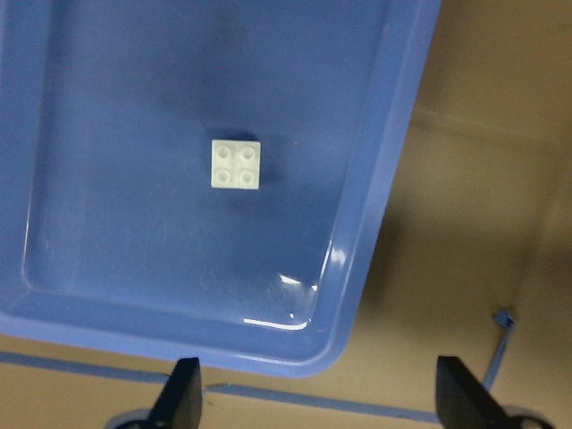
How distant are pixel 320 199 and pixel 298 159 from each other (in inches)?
1.34

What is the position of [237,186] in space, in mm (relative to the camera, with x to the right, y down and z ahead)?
(-35, -20, 283)

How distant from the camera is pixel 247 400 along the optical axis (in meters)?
0.341

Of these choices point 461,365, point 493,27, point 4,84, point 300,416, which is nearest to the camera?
point 461,365

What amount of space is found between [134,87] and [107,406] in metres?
0.248

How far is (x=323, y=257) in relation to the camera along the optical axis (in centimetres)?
31.9

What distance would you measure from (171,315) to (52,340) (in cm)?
8.0

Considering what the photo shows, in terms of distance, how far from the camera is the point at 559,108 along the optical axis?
309mm

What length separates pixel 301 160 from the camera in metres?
0.301

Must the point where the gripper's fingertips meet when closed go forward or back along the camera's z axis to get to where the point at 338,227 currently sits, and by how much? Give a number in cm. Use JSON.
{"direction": "forward", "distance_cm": 15.1}

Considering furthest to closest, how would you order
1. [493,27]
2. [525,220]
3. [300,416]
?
[300,416] → [525,220] → [493,27]

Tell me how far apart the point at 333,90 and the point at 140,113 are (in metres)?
0.135

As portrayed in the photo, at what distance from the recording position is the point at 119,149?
290mm

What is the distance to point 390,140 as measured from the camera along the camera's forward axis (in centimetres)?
27.2

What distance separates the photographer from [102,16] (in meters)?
0.271

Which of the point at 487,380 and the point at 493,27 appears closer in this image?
the point at 493,27

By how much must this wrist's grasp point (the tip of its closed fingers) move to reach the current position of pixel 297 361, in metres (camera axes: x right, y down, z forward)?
(-0.006, 0.048, 0.139)

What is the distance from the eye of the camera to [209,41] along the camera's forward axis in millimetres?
280

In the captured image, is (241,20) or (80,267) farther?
(80,267)

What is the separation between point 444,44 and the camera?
29.3cm

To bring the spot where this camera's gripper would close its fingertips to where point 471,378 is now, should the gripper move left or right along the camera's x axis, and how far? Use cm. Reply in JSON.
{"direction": "right", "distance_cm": 4.4}

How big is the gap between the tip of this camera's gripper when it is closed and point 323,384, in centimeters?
20.1

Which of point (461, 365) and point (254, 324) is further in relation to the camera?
point (254, 324)

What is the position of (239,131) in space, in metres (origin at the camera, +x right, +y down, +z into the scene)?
(-0.034, -0.060, 0.294)

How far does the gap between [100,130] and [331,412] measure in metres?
0.286

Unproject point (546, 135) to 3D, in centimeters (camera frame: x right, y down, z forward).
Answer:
(19.5, -6.1, 31.3)

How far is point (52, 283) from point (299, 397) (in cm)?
21.2
